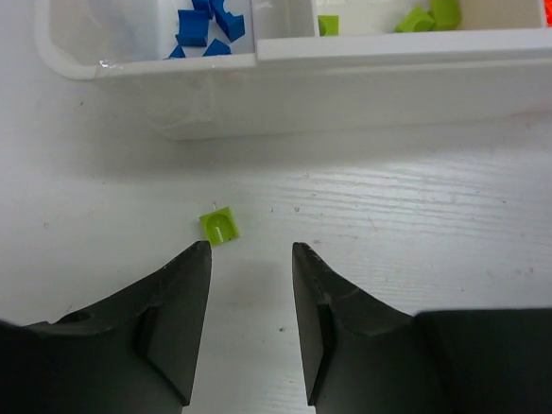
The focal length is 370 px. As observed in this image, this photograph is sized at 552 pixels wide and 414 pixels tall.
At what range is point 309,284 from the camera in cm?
10.2

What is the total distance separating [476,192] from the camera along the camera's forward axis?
0.663 ft

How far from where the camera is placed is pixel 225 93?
0.425 feet

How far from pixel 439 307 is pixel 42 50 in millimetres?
204

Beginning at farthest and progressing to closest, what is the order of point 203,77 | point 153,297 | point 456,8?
1. point 456,8
2. point 203,77
3. point 153,297

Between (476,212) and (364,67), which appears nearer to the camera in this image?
(364,67)

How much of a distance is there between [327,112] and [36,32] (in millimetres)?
110

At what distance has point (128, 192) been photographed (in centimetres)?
19.5

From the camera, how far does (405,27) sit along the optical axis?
188 mm

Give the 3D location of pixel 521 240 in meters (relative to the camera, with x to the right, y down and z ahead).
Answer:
(0.133, 0.018, 0.200)

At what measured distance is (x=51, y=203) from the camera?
7.59 inches

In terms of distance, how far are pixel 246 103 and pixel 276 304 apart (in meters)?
0.104

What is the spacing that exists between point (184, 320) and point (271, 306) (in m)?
0.094

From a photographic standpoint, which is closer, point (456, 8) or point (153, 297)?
point (153, 297)

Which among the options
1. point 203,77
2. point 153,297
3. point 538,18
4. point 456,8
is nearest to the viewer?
point 153,297

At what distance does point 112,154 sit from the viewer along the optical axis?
0.197 m

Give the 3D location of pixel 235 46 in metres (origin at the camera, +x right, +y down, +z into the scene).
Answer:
(-0.022, -0.088, 0.203)

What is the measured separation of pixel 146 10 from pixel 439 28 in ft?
0.499

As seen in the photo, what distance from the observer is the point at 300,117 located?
0.169 metres

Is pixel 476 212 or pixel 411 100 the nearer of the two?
pixel 411 100

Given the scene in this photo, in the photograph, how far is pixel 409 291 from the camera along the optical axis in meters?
0.195

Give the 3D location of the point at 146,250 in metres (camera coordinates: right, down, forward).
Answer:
(-0.068, 0.023, 0.192)
